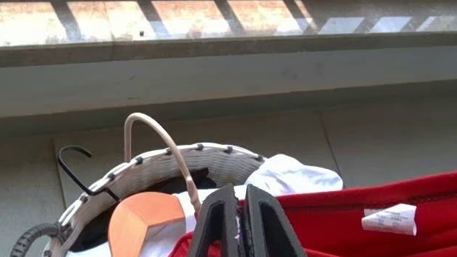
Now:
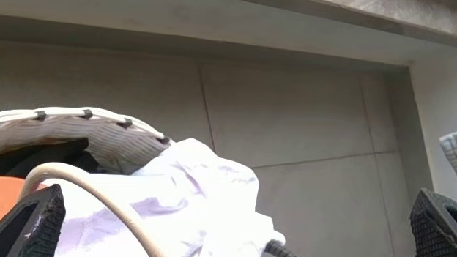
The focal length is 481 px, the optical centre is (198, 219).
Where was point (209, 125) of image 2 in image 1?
[334, 160]
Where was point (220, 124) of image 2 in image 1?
[346, 158]
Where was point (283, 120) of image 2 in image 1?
[412, 147]
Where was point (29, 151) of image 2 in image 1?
[168, 181]
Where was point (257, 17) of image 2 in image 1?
[358, 61]
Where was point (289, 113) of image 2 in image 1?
[419, 139]
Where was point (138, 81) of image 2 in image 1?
[265, 135]
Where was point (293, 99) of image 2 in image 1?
[421, 127]
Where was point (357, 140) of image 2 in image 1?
out of view
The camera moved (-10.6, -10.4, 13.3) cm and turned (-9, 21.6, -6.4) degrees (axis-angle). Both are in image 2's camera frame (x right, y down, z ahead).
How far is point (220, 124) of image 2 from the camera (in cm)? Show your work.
Same point in image 1: (346, 158)
Lens distortion: small
With the camera's turn undone = (346, 158) rotated by (9, -21.6, 6.4) degrees = (172, 90)
Parallax in x = 172 - 220 = -48 px
Pixels from centre = 172 - 198 = -26 px
Depth = (focal length * move right - pixels from centre * move ahead) / parallax = (481 * (-10.6) - (-26) * 13.3) / (-48) = (-5098.6 - (-345.8)) / (-48) = -4752.8 / (-48) = 99.0 cm
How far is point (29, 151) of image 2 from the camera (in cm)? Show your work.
Same point in image 1: (168, 181)
Lens distortion: small
With the camera's turn undone = (168, 181) rotated by (9, -21.6, 6.4) degrees = (-22, 80)
Parallax in y = 80 - 151 = -71 px
Pixels from centre = 80 - 219 = -139 px
Depth = (focal length * move down - pixels from centre * move ahead) / parallax = (481 * (-10.4) - (-139) * 13.3) / (-71) = (-5002.4 - (-1848.7)) / (-71) = -3153.7 / (-71) = 44.4 cm
